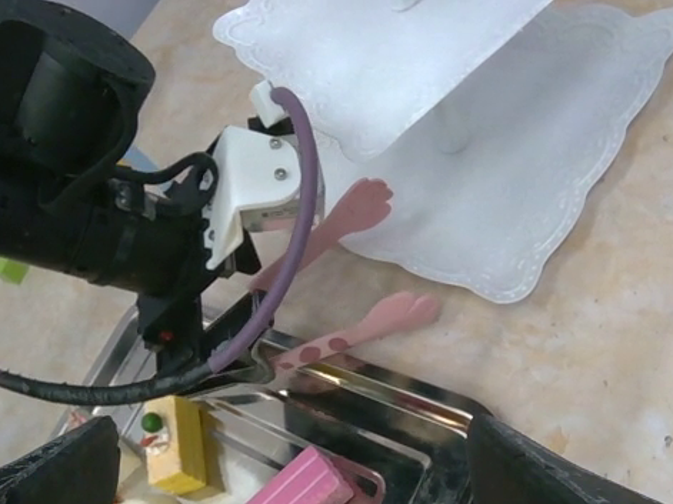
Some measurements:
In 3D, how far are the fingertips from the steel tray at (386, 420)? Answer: 10.0 inches.
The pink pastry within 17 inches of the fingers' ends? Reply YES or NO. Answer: YES.
